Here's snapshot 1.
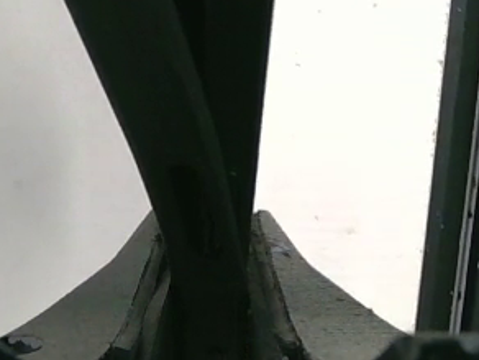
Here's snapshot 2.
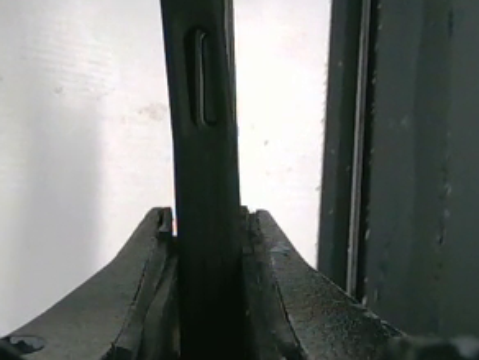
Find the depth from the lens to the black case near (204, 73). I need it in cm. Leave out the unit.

11.8

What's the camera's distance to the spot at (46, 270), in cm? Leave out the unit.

36.5

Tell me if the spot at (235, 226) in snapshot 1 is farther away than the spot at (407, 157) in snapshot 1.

nope

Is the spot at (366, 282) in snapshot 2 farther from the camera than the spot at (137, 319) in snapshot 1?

yep

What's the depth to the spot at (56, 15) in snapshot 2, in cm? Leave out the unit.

37.3

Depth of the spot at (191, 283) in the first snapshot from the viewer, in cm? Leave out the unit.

10.5

